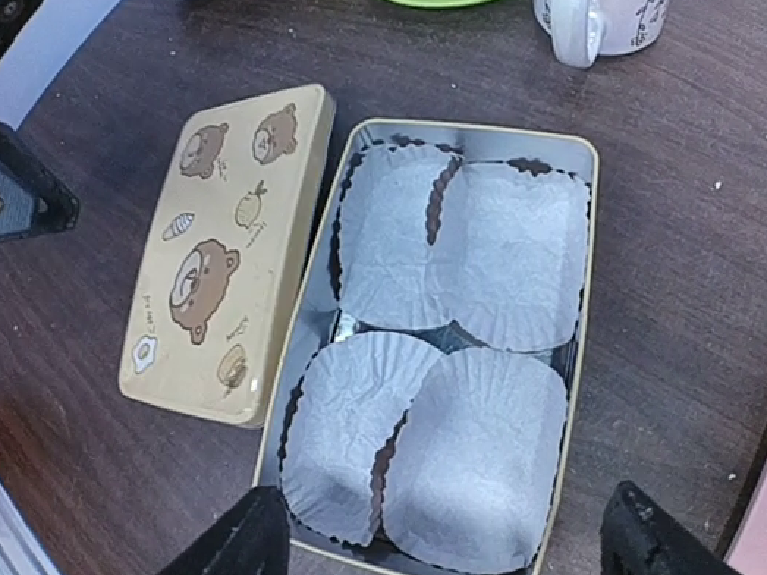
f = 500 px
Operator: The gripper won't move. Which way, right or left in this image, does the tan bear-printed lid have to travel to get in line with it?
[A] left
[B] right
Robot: [B]
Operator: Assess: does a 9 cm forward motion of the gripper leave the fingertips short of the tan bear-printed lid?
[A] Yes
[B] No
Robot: [A]
